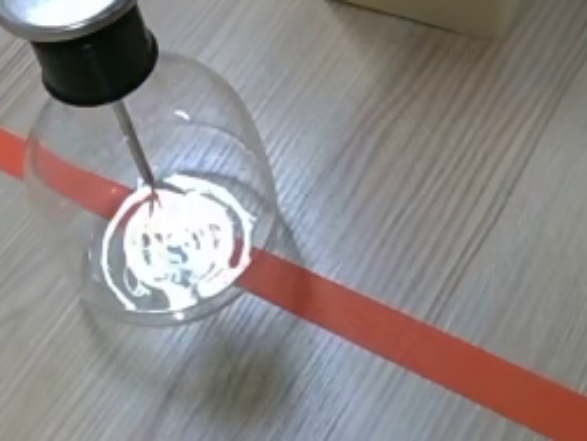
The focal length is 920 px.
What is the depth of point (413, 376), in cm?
34.1
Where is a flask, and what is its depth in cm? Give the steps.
Pixel: (145, 166)
Opposite edges: (23, 174), (223, 79)
Size in the image = √((223 − 23)² + (174 − 79)²) = 221 px
Actual size ≈ 8.3 cm
Depth = focal length × actual size ÷ size in the image = 920 × 8.3 ÷ 221 = 34.6 cm
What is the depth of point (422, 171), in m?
0.392
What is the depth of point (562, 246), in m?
0.357
